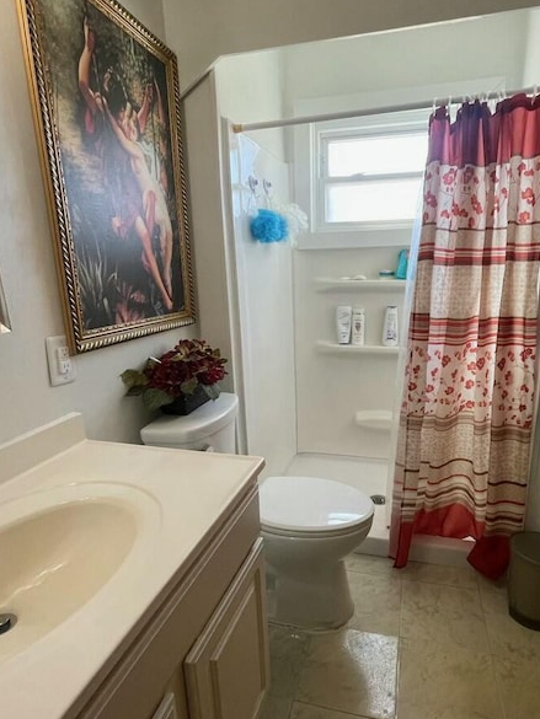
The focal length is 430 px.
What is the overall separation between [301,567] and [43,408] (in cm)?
99

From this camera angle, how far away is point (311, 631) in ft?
5.11

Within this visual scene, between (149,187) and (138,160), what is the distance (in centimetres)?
8

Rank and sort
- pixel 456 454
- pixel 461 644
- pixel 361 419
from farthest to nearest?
1. pixel 361 419
2. pixel 456 454
3. pixel 461 644

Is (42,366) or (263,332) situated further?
(263,332)

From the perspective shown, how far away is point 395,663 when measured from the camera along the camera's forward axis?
4.60 ft

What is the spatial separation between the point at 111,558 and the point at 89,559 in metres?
0.06

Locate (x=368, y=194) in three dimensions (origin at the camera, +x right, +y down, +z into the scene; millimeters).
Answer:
(556, -907, 2396)

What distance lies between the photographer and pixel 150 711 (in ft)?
2.17

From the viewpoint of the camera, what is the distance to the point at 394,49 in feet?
7.19

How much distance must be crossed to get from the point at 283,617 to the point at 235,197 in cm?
165

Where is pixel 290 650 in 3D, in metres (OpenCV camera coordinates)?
(0.08, 1.05, 1.49)

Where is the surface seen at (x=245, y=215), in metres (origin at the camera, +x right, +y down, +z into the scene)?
(-0.10, -0.60, 1.86)

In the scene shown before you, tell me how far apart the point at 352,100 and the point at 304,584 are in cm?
233

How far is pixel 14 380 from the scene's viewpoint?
3.45 feet

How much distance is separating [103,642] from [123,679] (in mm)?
78

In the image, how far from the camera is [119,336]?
1.32 metres

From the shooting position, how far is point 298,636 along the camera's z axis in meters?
1.55

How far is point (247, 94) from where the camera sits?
1929mm

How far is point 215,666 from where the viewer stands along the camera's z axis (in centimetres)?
85

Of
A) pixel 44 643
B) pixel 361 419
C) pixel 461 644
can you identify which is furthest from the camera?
pixel 361 419

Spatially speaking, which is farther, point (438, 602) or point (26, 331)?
point (438, 602)

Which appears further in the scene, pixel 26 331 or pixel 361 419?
pixel 361 419
